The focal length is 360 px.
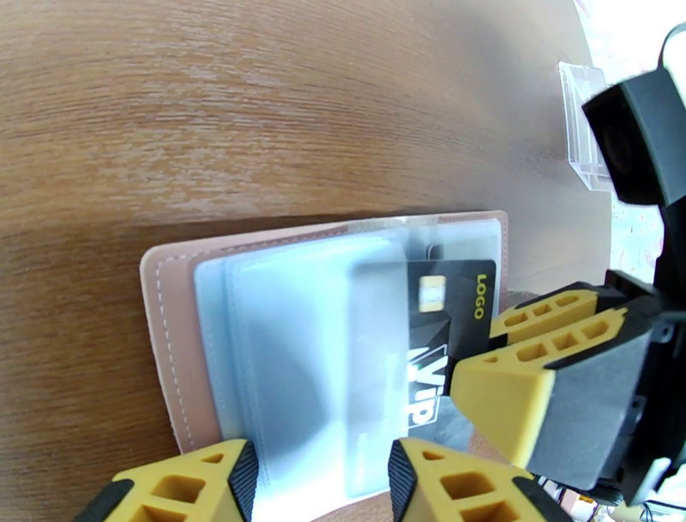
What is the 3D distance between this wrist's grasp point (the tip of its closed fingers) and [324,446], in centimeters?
1.5

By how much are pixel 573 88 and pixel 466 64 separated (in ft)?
0.66

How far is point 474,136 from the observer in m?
0.14

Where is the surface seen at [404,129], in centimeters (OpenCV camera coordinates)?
(2.7, -5.0, 11.7)

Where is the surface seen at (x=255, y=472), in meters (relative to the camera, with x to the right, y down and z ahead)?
(-0.021, 0.058, 0.091)

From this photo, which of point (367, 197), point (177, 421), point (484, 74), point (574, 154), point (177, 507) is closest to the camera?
point (177, 507)

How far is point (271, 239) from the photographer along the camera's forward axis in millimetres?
90

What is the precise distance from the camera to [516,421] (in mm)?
85

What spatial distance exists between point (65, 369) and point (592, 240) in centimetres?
41.4

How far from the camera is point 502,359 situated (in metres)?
0.10

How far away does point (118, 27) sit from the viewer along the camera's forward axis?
0.198ft

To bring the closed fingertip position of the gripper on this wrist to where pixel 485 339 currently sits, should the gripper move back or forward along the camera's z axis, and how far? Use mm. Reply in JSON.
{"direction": "forward", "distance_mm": 25}

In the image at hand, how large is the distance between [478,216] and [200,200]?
0.11 metres

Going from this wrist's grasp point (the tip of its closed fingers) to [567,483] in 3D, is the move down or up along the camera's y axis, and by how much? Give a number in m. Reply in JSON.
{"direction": "down", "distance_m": 0.019}

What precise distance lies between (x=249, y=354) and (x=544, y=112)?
24.4cm

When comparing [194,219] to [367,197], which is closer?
[194,219]

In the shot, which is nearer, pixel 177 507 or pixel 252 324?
pixel 177 507

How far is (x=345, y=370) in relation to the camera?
4.03 inches

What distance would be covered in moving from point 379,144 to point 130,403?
105 millimetres

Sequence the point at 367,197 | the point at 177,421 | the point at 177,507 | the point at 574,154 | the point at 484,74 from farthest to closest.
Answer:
the point at 574,154, the point at 484,74, the point at 367,197, the point at 177,421, the point at 177,507

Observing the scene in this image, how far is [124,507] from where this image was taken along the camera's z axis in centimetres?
5.1

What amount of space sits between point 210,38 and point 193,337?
3.01 inches

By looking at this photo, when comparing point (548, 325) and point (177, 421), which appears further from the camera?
point (548, 325)

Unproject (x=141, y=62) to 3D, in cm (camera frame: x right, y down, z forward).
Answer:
(-4.4, -5.0, 6.6)

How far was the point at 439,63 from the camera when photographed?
0.416 ft

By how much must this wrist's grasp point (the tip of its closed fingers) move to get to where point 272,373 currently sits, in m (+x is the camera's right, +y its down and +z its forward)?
(-0.016, -0.022, 0.001)

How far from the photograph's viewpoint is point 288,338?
0.09 meters
